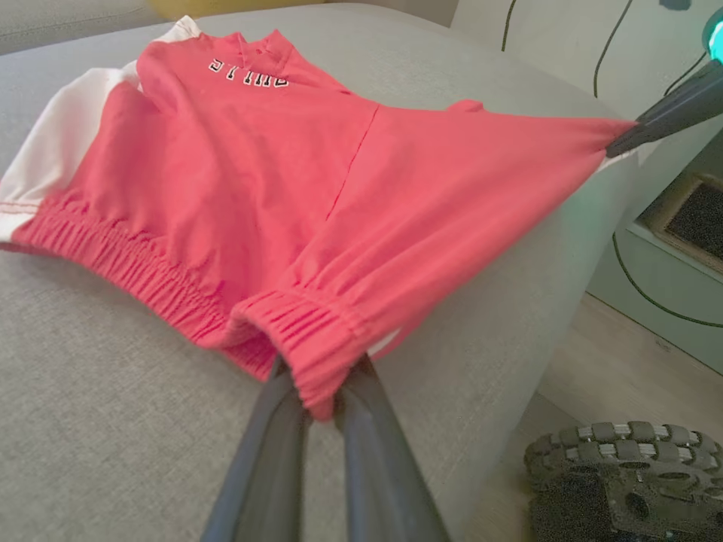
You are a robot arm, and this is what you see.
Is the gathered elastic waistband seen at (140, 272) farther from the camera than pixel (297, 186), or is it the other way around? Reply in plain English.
Pixel (297, 186) is more distant.

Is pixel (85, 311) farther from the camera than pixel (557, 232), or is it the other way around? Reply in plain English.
Pixel (557, 232) is more distant.

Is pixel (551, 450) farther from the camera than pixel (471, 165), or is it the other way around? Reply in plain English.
Pixel (551, 450) is more distant.

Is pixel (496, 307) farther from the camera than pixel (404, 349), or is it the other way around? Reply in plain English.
Pixel (496, 307) is more distant.

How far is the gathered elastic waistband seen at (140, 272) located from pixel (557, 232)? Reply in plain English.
About 289 mm.

